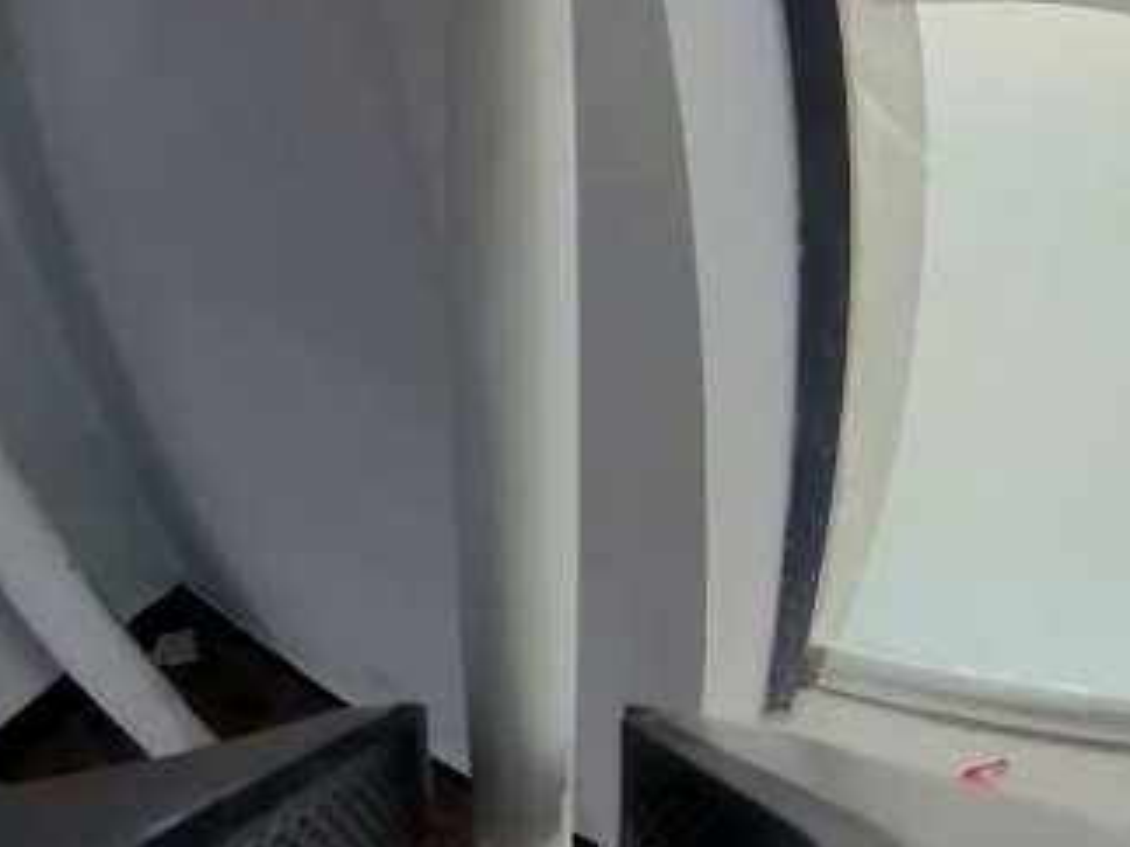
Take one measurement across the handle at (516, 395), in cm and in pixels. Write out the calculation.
Actual span: about 1.8 cm
Endpoints: (453, 398), (579, 394)
Span in the image = sqrt((579 - 453)^2 + (398 - 394)^2) = 126 px
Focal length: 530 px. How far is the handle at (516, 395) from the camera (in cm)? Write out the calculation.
Depth = focal length * actual span / span in the image = 530 * 1.8 / 126 = 7.6 cm
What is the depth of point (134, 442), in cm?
72.6
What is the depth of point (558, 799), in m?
0.092
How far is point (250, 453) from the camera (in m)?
0.422
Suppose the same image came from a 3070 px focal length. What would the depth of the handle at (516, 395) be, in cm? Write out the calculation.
Depth = focal length * actual span / span in the image = 3070 * 1.8 / 126 = 43.9 cm
